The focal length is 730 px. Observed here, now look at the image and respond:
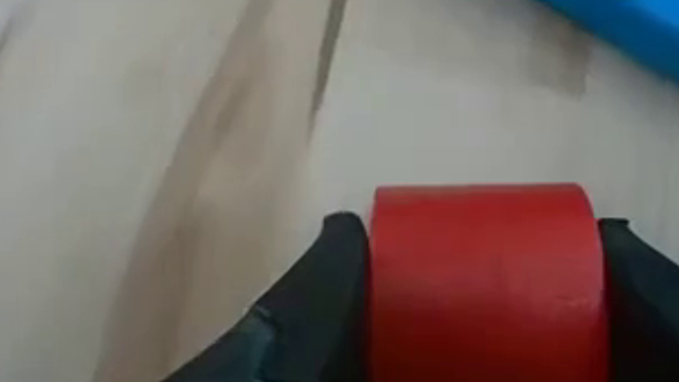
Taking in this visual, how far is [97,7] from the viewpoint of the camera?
0.423 feet

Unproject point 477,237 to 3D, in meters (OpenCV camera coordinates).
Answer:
(0.017, 0.006, 0.091)

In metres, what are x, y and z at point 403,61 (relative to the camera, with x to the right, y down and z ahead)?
(0.011, -0.022, 0.123)

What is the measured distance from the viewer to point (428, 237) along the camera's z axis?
0.091 m

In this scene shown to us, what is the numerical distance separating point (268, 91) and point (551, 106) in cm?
4.8

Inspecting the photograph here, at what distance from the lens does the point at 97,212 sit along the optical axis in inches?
4.72

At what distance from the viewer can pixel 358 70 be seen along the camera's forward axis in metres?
0.123

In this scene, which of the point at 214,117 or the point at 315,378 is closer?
the point at 315,378

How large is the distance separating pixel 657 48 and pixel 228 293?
7.8 centimetres

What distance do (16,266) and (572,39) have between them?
0.097m

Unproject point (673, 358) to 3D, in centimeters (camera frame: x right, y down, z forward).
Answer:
(3.4, 1.7, 7.2)

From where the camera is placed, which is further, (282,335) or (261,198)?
(261,198)

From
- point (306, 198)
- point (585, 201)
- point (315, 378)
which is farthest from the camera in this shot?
point (306, 198)

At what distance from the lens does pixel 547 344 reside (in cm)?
8.6

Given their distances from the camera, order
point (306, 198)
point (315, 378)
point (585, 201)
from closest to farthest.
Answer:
point (315, 378) < point (585, 201) < point (306, 198)

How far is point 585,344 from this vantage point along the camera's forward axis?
0.284 ft

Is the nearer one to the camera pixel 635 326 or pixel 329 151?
pixel 635 326

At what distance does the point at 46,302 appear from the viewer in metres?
0.117

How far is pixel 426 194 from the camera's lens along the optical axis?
0.099 metres

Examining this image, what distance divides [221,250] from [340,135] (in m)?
0.026

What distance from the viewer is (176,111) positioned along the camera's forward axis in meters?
0.123
